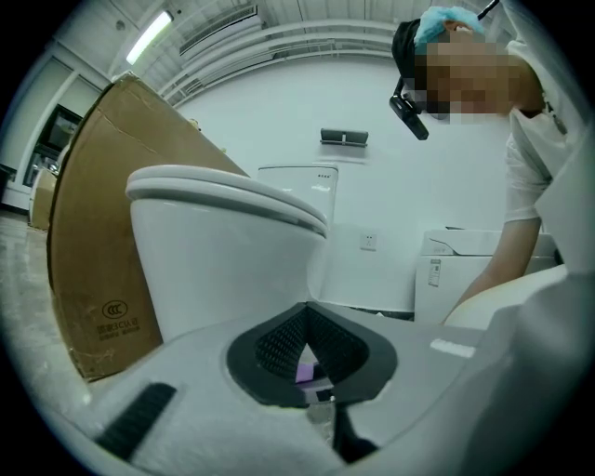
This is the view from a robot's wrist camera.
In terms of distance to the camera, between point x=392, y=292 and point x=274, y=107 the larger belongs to point x=274, y=107.
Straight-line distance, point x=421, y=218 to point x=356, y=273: 50.6 cm.
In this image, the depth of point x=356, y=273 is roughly 70.2 cm.
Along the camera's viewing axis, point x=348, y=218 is 74.8 cm out.
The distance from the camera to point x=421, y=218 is 66.6 cm.
